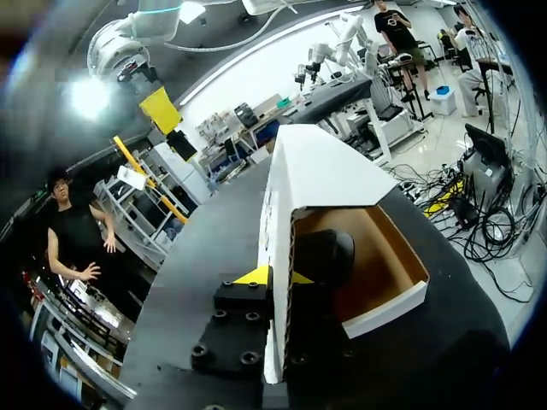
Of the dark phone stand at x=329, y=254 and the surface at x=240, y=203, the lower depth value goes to the dark phone stand at x=329, y=254.
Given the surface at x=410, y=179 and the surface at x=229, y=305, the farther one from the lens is the surface at x=410, y=179.
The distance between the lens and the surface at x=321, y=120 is one hundred sixteen centimetres.
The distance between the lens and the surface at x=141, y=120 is three hundred forty-five centimetres.
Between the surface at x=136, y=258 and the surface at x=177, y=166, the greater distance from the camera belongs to the surface at x=177, y=166.
